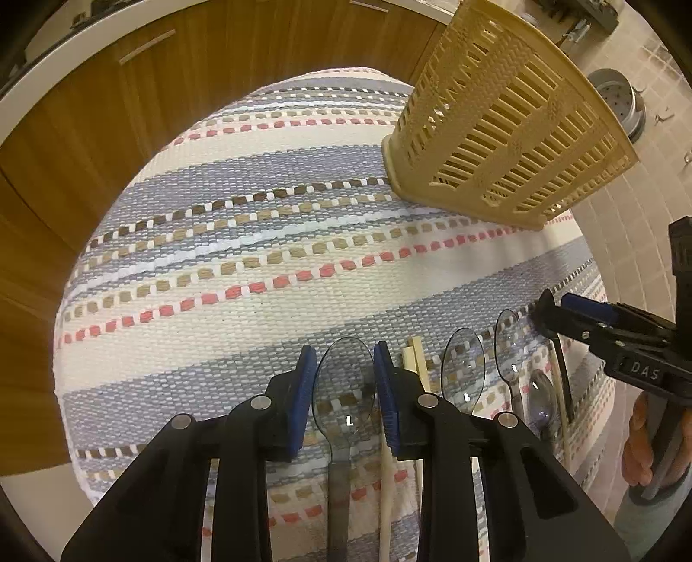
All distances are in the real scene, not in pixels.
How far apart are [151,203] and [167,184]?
0.057 ft

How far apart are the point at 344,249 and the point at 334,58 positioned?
3.533 ft

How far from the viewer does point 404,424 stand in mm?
71

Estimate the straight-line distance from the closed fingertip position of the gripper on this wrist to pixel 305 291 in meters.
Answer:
0.041

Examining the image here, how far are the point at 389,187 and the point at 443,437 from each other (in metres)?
0.163

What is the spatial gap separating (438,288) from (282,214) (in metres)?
0.107

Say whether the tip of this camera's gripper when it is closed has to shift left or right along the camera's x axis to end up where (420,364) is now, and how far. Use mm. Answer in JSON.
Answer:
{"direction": "right", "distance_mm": 41}

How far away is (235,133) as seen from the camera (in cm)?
16.1

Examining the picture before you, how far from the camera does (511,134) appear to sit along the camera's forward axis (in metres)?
0.112

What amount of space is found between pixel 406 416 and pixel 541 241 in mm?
252

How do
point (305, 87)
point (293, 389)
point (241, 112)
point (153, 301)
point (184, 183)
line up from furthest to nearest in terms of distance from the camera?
point (305, 87), point (241, 112), point (184, 183), point (153, 301), point (293, 389)

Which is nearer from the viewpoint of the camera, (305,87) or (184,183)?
(184,183)

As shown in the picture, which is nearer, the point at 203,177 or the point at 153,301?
the point at 153,301

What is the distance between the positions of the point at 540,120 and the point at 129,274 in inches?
9.70

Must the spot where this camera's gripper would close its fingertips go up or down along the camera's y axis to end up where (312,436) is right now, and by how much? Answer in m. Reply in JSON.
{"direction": "down", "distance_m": 0.041}

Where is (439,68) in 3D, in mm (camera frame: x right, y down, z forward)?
(55, -129, 110)

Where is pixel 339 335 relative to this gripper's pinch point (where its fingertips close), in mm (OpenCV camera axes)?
(-4, -9, 8)

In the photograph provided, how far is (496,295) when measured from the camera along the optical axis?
0.584 feet

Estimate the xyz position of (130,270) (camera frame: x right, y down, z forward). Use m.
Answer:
(-0.124, -0.009, 0.116)

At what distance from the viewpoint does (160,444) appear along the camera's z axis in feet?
0.166

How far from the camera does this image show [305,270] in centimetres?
14.4

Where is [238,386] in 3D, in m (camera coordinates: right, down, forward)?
(-0.053, 0.049, 0.117)

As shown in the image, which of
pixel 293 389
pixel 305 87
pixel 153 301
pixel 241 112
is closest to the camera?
pixel 293 389

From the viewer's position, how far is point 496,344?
0.164 metres

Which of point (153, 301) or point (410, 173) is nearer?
point (153, 301)

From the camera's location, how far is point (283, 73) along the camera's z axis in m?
0.848

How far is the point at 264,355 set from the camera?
126mm
